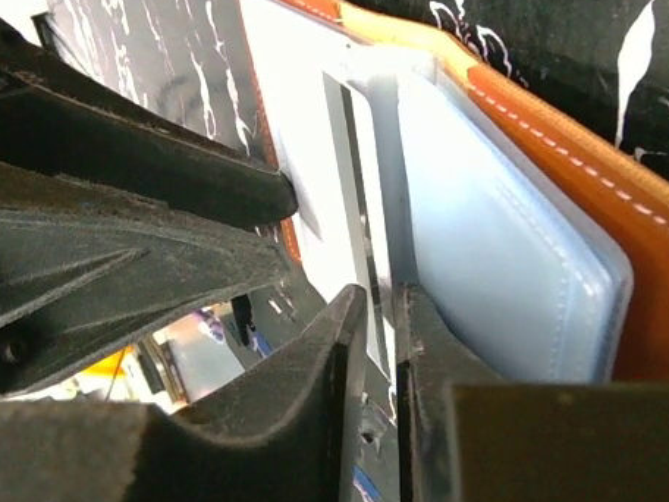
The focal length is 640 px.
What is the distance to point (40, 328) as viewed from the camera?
0.575 ft

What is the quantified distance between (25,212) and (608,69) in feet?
0.39

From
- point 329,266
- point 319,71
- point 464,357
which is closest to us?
point 464,357

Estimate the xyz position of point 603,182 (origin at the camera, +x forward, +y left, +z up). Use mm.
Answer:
(79, -35, 9)

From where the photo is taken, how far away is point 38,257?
0.516 ft

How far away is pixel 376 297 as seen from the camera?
15.5cm

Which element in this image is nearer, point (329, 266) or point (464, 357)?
point (464, 357)

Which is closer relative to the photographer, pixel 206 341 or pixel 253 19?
pixel 253 19

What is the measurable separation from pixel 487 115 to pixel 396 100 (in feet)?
0.08

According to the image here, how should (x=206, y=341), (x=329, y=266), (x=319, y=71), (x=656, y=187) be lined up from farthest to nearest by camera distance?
(x=206, y=341), (x=329, y=266), (x=319, y=71), (x=656, y=187)

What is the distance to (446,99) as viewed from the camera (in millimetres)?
103

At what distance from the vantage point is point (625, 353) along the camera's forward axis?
3.29 inches

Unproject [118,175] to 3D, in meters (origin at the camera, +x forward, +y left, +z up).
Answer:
(0.181, 0.059, 0.021)

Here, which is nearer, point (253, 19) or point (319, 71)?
point (319, 71)

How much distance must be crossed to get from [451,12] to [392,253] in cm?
5.1

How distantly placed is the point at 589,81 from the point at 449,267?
0.04 meters

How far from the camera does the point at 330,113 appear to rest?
13.7 cm

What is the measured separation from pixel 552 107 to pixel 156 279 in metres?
0.11

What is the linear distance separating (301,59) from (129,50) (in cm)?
23.8

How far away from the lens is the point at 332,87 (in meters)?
0.13

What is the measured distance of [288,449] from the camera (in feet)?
0.19

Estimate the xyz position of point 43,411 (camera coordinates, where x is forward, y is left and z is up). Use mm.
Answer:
(36, 15, -8)

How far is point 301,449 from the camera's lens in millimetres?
64
